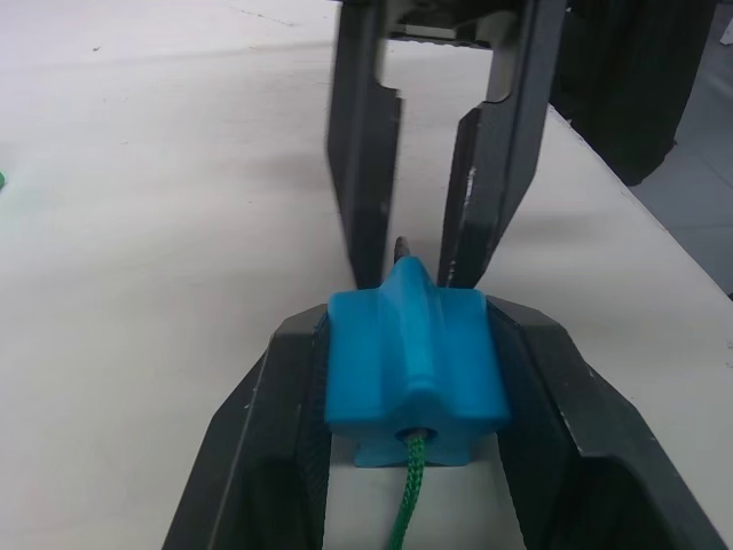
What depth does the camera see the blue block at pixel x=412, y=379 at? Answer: Approximately 6.7 centimeters.
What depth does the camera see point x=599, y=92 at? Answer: Approximately 87.2 centimeters.
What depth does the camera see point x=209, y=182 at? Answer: Approximately 15.5 centimeters.
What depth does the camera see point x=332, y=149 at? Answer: Approximately 9.5 centimeters.
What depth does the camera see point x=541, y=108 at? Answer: Approximately 8.9 centimeters.
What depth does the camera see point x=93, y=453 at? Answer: Approximately 9.1 centimeters.
